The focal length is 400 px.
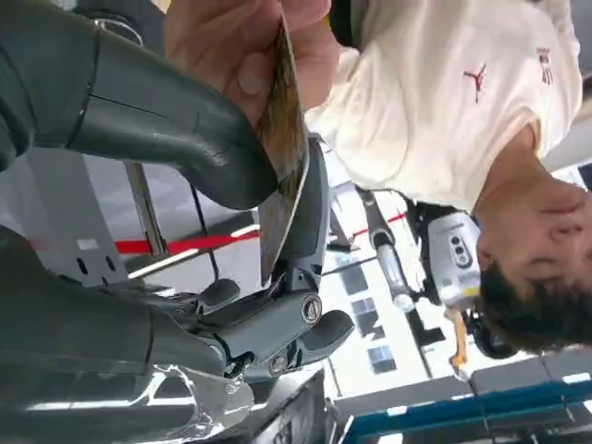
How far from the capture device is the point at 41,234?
3.223 ft

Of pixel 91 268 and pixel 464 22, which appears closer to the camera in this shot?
pixel 464 22

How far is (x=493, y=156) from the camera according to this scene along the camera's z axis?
26.63 inches

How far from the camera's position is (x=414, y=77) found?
642 millimetres

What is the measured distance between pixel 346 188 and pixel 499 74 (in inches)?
196.10

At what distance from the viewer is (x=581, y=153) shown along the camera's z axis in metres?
2.34

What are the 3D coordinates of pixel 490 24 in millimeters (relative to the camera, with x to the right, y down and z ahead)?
(307, -313, 651)

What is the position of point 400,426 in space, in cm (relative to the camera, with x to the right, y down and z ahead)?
(88.6, 174.3, 343.0)

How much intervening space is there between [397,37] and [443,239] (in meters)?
1.14

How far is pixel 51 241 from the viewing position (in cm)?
96.9

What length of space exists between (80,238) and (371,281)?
4.89 meters

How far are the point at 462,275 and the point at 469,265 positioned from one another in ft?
0.15

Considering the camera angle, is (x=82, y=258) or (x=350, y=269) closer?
(x=82, y=258)

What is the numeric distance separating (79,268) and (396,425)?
3.28m

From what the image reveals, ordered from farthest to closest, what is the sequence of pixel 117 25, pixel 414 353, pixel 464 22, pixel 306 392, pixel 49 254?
pixel 414 353, pixel 306 392, pixel 117 25, pixel 49 254, pixel 464 22

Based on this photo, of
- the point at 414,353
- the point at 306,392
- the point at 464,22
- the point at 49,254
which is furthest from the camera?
the point at 414,353

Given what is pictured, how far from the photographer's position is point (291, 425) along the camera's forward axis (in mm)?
2757

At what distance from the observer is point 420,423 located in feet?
11.14

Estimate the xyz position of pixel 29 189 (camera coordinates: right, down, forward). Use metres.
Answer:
(-0.696, -0.086, 0.995)

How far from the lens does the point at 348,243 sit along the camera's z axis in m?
3.43

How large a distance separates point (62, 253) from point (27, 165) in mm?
261

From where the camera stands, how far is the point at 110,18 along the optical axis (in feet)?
4.71

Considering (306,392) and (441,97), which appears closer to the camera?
(441,97)
